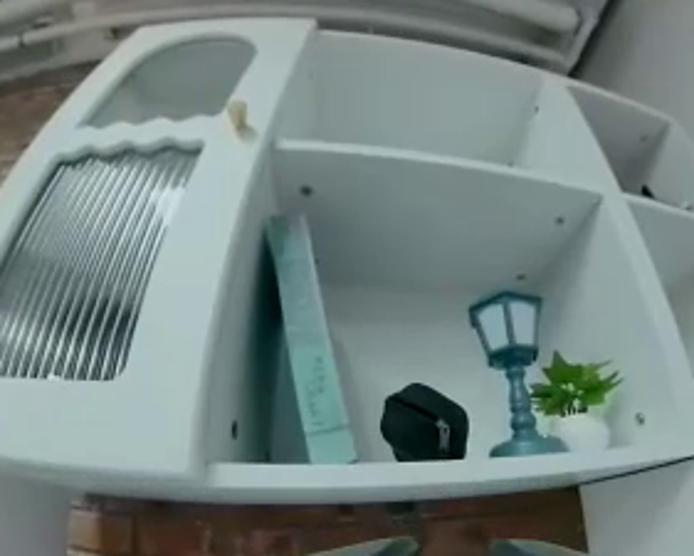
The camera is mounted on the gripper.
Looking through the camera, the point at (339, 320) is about 54.5 centimeters away.
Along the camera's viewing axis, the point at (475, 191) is 41.5 centimeters out.
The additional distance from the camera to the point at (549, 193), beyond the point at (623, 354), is 8.0 centimeters.
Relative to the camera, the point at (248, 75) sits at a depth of 44.7 centimeters.
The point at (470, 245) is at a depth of 48.6 centimeters.
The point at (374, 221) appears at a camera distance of 46.4 centimeters.
